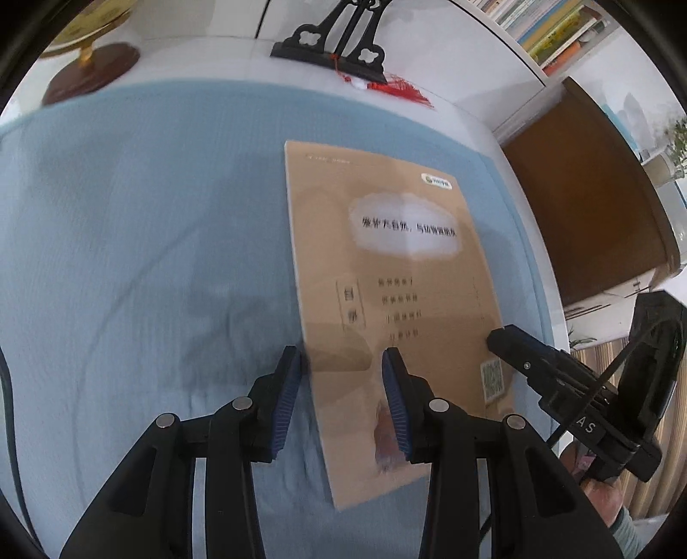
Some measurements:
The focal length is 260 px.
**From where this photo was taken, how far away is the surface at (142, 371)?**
roughly 9.4 centimeters

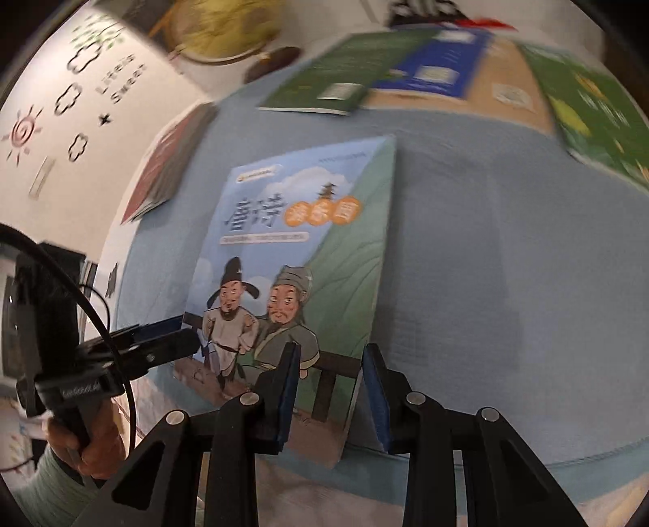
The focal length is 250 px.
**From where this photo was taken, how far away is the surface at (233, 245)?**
roughly 19.6 centimeters

